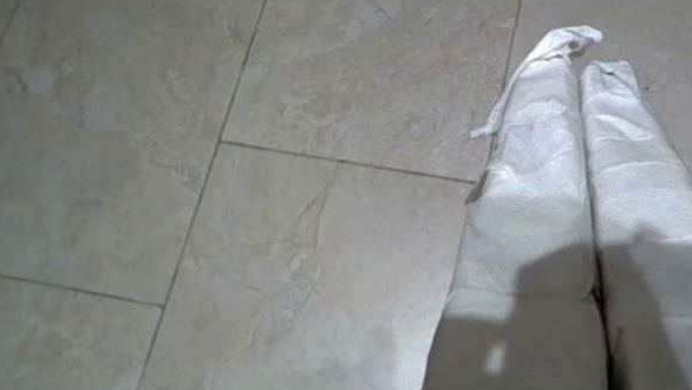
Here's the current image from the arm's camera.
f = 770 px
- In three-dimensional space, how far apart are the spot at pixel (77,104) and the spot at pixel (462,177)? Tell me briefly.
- Just about 52.2 cm.
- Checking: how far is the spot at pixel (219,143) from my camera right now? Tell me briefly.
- About 102.4 cm.
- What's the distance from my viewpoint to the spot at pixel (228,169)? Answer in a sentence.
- It's roughly 101.0 cm from the lens.
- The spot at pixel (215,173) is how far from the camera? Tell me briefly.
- About 101.3 cm.
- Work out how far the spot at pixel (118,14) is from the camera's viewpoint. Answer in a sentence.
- It's roughly 111.6 cm from the lens.
